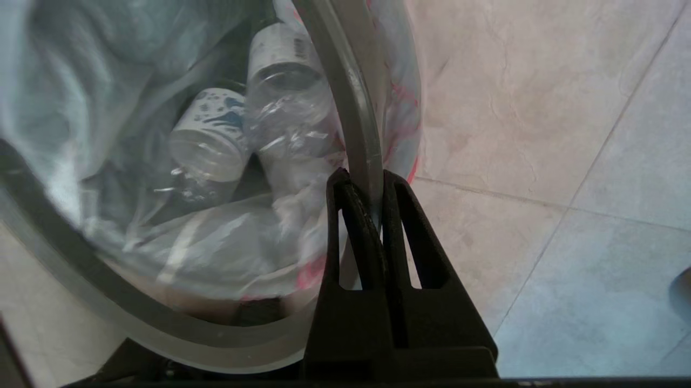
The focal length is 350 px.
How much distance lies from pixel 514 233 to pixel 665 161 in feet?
0.669

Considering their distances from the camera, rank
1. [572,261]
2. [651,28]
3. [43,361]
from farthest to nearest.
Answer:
[43,361] → [572,261] → [651,28]

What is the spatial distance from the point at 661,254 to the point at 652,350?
231 mm

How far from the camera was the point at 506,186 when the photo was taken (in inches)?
18.89

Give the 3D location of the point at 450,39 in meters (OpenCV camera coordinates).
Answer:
(0.120, -0.176, 0.389)

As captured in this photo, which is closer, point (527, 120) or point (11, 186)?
point (11, 186)

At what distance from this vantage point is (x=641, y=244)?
501mm

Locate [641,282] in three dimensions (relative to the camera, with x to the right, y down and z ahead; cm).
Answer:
(47.1, 14.1, 53.6)

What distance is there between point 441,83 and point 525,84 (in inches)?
3.89

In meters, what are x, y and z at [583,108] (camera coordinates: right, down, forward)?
(0.290, -0.104, 0.414)

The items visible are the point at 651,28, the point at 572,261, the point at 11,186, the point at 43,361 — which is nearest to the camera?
the point at 11,186

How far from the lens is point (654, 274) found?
1.724ft

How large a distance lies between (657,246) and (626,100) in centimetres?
24.7

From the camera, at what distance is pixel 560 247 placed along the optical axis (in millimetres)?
517

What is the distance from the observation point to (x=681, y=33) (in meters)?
0.361

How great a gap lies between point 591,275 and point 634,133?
23.7cm

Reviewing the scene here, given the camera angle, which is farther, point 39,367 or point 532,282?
point 39,367

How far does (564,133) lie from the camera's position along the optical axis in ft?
1.421

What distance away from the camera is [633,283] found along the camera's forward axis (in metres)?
0.539

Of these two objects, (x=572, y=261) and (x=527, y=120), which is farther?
(x=572, y=261)

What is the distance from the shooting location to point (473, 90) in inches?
16.43

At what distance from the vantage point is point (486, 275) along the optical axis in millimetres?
557
